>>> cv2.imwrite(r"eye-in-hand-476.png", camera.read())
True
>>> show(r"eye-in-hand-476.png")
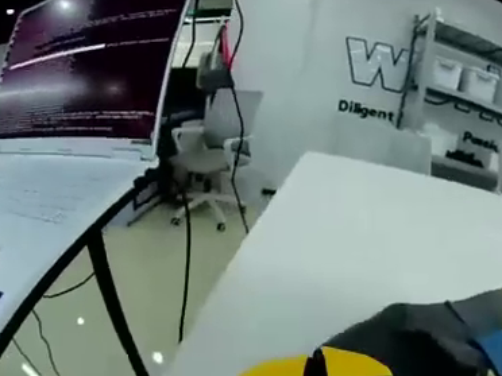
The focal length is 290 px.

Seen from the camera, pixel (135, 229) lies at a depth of 199 centimeters.
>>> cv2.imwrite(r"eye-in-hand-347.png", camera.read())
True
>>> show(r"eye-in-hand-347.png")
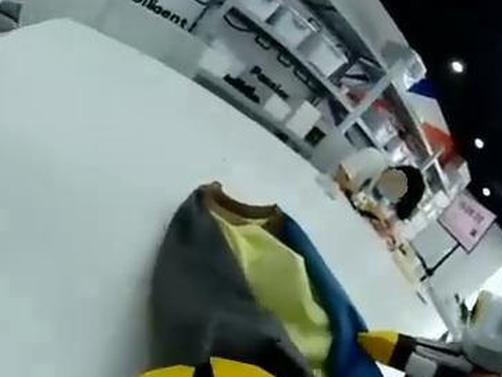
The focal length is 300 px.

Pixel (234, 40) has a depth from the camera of 248 centimeters.
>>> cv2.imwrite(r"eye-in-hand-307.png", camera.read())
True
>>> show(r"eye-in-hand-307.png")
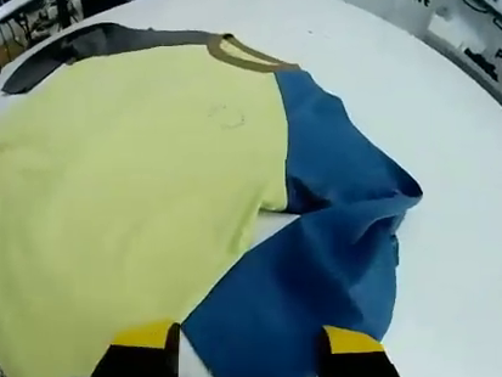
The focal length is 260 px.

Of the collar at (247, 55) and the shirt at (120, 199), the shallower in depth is the shirt.
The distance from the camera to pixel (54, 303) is 12 centimeters.
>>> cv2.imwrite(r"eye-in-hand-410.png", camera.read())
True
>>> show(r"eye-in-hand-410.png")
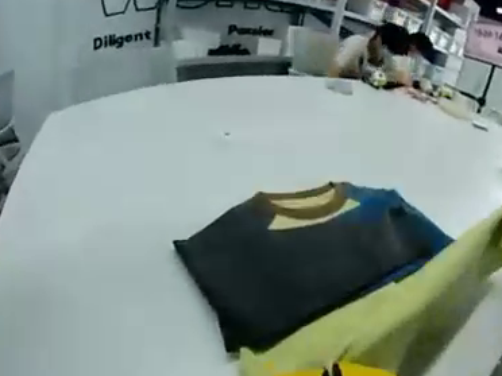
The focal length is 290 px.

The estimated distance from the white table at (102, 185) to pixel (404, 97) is 135 centimeters.
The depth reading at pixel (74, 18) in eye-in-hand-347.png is 181 centimeters.
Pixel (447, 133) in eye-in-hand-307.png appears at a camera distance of 30 centimeters.
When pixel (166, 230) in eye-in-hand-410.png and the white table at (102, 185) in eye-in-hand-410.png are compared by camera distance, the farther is the white table at (102, 185) in eye-in-hand-410.png.
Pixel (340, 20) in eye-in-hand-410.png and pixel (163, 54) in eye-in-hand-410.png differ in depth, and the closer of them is pixel (163, 54) in eye-in-hand-410.png.
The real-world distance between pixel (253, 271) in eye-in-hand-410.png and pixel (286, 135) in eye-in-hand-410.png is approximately 39 centimeters.
